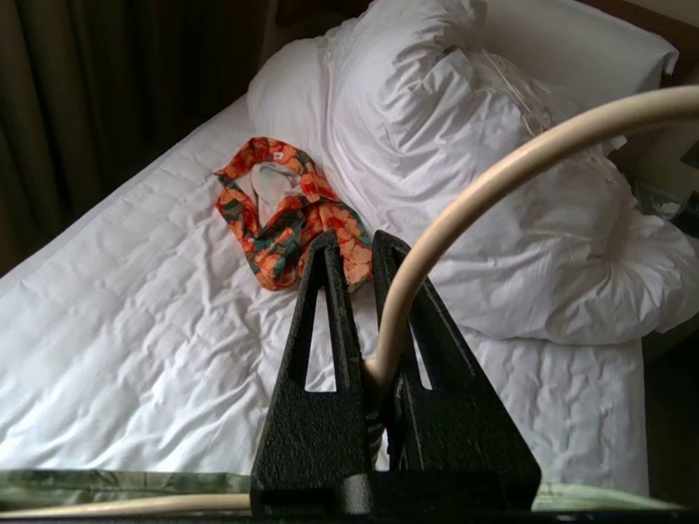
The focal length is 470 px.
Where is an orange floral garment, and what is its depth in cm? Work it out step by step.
Location: (285, 211)
Edge pixels: (243, 250), (336, 195)
Size in pixels = sqrt((336 - 243)^2 + (250 - 195)^2) = 108 px
Physical size ≈ 22.1 cm
Distance = focal length * physical size / size in pixels = 470 * 22.1 / 108 = 96.2 cm
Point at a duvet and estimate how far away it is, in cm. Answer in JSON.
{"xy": [510, 217], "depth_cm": 85.0}
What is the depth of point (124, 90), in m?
1.679
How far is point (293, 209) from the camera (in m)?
0.899
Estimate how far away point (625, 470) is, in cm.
80.7
